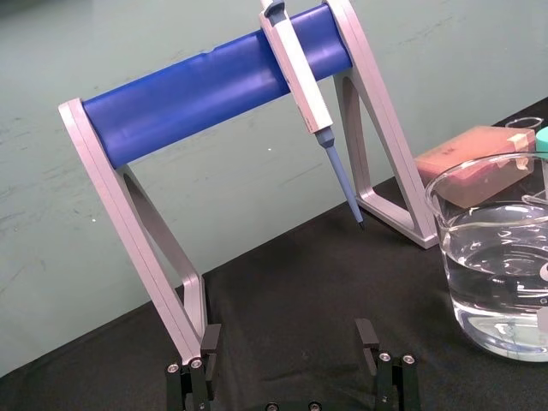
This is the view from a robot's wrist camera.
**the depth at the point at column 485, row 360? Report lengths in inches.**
10 in.

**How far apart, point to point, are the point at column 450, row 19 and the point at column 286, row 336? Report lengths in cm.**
93 cm.

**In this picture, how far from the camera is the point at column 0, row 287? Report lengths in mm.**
746 mm.

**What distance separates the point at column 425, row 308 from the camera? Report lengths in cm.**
32 cm.

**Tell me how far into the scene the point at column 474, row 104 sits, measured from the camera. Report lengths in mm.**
993 mm.

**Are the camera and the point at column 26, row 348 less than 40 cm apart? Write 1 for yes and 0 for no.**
0

